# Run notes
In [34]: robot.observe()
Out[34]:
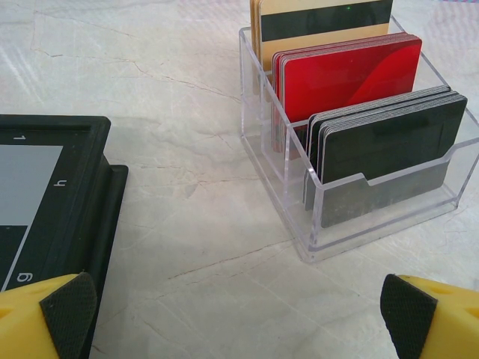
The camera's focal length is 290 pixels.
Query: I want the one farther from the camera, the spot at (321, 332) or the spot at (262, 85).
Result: spot at (262, 85)
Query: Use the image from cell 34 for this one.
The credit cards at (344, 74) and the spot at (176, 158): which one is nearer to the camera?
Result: credit cards at (344, 74)
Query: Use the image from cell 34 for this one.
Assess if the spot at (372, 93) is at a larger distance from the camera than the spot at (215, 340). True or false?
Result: true
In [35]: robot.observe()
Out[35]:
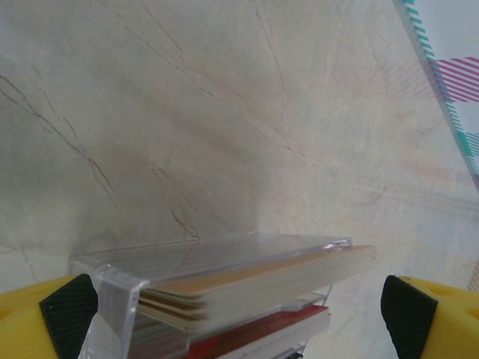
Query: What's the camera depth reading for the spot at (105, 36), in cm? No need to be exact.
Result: 11
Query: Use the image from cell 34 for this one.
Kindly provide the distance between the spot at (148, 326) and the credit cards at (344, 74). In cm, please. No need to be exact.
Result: 16
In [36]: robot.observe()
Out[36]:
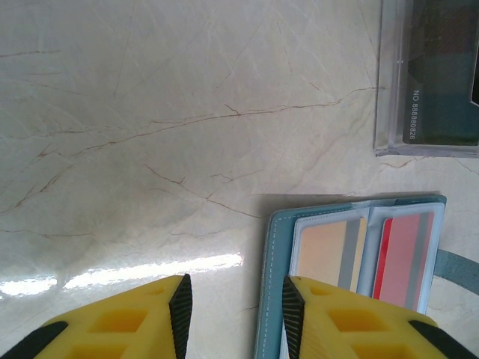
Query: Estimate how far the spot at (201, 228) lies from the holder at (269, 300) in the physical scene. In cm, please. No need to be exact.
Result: 5
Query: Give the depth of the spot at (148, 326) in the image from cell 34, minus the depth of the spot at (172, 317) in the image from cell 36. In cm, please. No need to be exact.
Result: 6
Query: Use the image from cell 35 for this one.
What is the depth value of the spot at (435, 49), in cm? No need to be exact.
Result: 29
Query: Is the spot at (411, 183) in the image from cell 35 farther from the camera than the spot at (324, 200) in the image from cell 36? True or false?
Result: true
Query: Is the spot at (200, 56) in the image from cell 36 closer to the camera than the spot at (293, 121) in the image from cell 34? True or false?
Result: true
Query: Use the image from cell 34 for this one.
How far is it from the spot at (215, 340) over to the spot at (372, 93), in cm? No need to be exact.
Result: 15
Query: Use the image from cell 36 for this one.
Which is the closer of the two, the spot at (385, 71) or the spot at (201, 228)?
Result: spot at (201, 228)
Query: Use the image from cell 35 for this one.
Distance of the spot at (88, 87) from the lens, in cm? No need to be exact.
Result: 11
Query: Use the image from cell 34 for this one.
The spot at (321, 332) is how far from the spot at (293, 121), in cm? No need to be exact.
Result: 11
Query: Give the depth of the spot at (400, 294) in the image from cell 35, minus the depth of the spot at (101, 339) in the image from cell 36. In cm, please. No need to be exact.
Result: 3
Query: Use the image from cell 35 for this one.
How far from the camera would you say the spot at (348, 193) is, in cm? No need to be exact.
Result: 25
